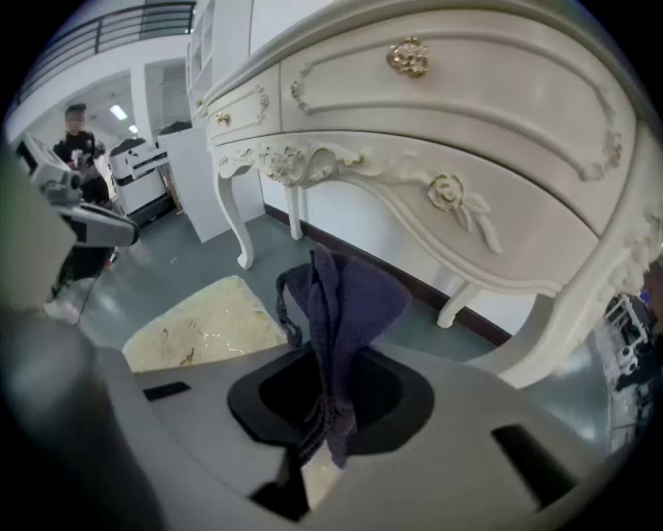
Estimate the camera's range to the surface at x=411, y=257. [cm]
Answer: roughly 64 cm
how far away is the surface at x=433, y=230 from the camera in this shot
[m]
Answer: roughly 0.12 m
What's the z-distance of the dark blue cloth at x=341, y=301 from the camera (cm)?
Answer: roughly 9 cm
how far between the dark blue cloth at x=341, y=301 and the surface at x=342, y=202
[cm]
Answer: roughly 72 cm
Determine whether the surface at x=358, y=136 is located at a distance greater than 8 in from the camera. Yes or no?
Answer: no
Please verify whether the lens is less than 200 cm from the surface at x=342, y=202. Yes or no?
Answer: yes
